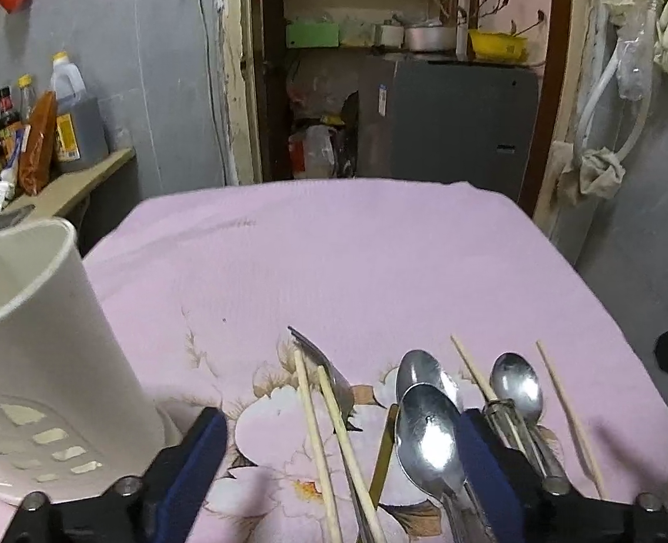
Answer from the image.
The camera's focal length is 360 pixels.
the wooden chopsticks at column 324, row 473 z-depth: 0.15 metres
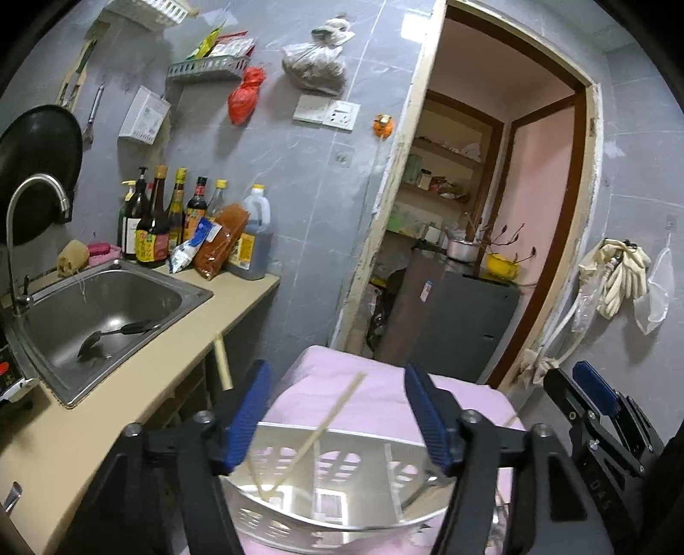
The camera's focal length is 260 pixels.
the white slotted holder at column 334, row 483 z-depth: 0.21 metres
